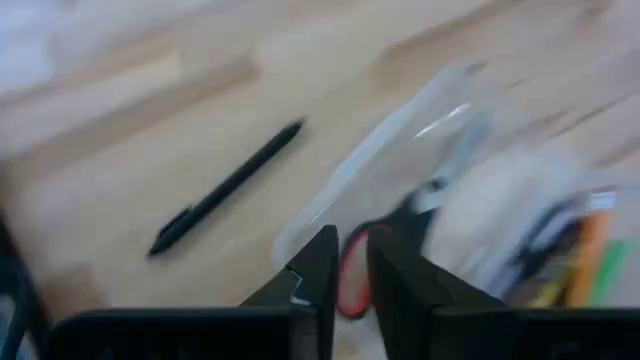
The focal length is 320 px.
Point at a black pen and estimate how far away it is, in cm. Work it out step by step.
Location: (190, 216)
Endpoints: (148, 253), (302, 118)
Size in the image = √((302 - 148)² + (253 - 118)²) = 205 px
Physical size ≈ 15.3 cm
Depth = focal length × physical size / size in the image = 320 × 15.3 / 205 = 23.9 cm
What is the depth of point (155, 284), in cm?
23.0
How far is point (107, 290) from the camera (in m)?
0.226
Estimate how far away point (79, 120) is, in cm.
24.4
